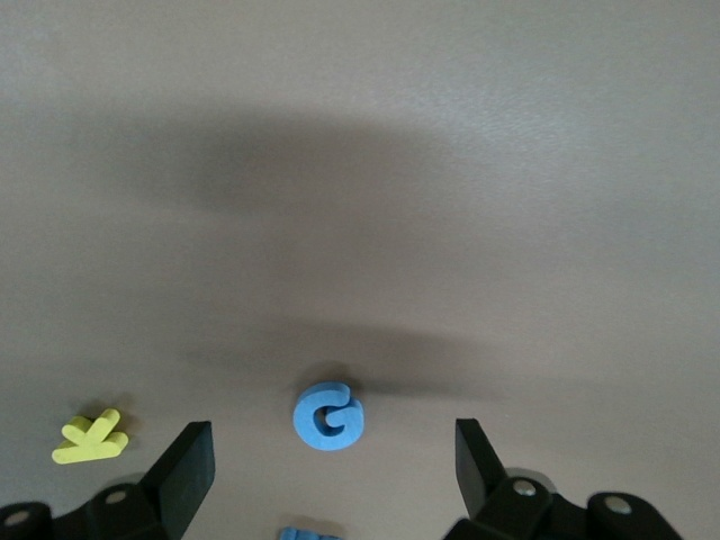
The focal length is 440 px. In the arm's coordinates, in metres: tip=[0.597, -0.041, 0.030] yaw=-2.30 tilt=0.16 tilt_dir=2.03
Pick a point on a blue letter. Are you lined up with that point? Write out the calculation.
Blue letter: at (327, 416)
Where the gripper would land: (341, 388)
Gap right in the picture ≈ -0.006 m
Gap up in the picture ≈ -0.014 m
Picture right, in the arm's axes = (cos(yaw), sin(yaw)) = (cos(-2.30), sin(-2.30)) = (-0.666, -0.746)
Picture up, in the arm's axes = (-sin(yaw), cos(yaw)) = (0.746, -0.666)
Move = gap right * picture right + gap up * picture up = -0.006 * (-0.666, -0.746) + (-0.014) * (0.746, -0.666) = (-0.006, 0.014) m
Target = tip + move = (0.597, -0.041) + (-0.006, 0.014) = (0.591, -0.027) m
Length of the move = sqrt((-0.006)^2 + 0.014^2) = 0.015 m
Lined up (within 0.02 m)? 0.015 < 0.02, so yes
